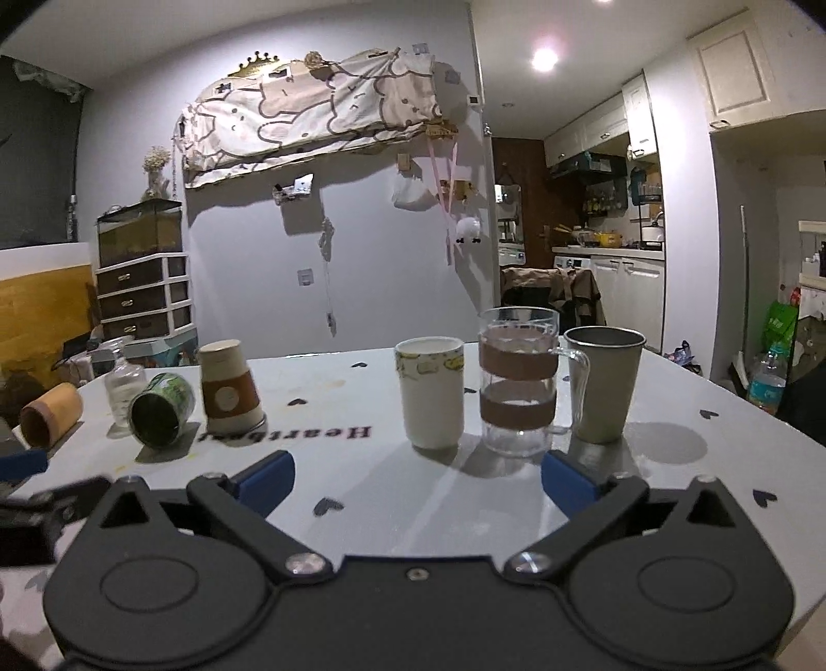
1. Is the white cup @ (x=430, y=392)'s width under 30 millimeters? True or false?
False.
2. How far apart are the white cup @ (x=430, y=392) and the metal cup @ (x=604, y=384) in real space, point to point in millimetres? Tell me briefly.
The metal cup @ (x=604, y=384) lies at a distance from the white cup @ (x=430, y=392) of about 156 millimeters.
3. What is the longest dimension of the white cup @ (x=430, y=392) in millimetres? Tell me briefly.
From one end to the other, the white cup @ (x=430, y=392) is roughly 110 millimeters.
